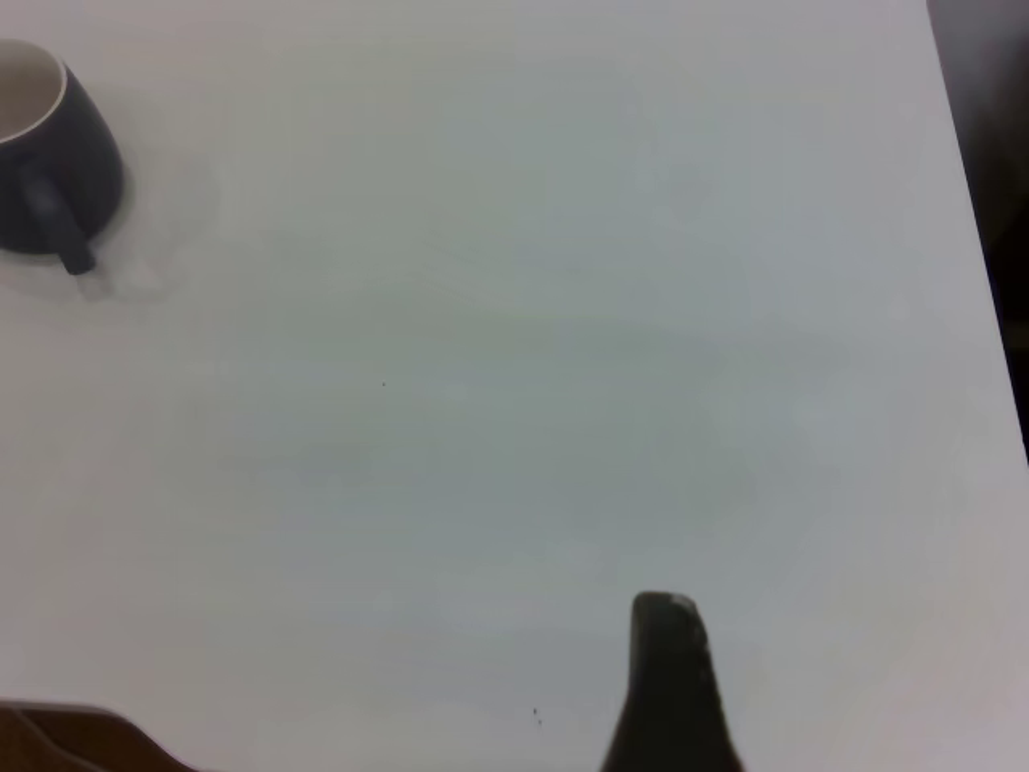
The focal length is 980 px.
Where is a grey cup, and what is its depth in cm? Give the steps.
Location: (55, 148)
Edges: (62, 61), (62, 261)
Size in the image = 261 − 61 = 200 px
Physical size ≈ 10.4 cm
Distance from the camera = focal length × physical size / size in the image = 980 × 10.4 / 200 = 51.0 cm
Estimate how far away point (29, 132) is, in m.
0.50
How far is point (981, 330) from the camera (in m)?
0.56
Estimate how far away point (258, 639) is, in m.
0.47
